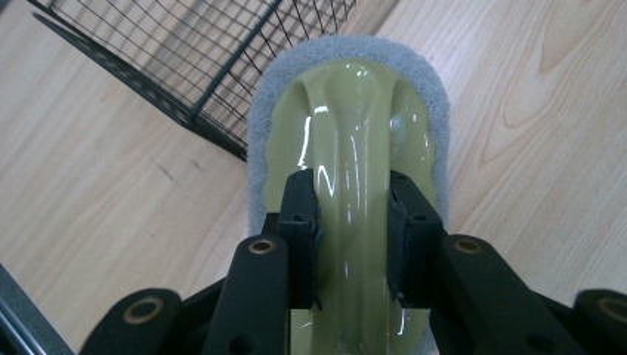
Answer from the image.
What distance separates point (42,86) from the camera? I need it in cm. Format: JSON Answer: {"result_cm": 30.2}
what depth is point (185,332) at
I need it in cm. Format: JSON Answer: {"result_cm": 6.2}
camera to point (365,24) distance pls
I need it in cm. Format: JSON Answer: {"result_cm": 24.1}
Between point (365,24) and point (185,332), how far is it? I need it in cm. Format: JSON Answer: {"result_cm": 23.9}
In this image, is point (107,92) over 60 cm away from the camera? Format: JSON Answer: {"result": false}
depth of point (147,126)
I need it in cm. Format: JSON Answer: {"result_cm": 26.6}
